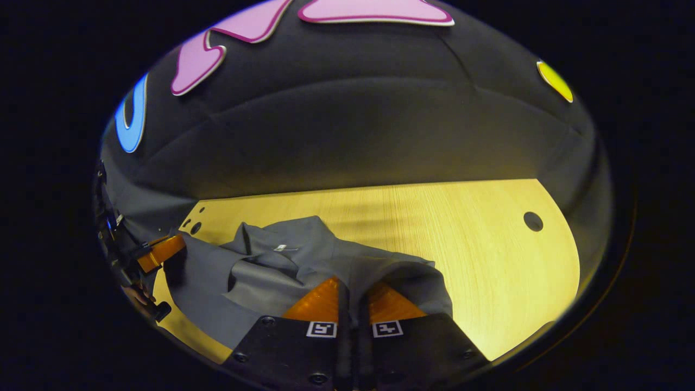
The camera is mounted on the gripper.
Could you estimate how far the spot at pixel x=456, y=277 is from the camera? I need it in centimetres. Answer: The spot at pixel x=456, y=277 sits about 18.3 cm away.
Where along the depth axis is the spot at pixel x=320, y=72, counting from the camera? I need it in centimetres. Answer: That's 15.0 cm.
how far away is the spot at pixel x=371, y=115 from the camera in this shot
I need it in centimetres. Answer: About 21.1 cm.
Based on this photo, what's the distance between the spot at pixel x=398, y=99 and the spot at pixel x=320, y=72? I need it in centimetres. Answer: Best guess: 10.5 cm.
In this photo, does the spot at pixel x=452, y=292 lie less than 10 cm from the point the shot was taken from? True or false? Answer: false
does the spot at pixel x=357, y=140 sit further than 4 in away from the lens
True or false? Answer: true
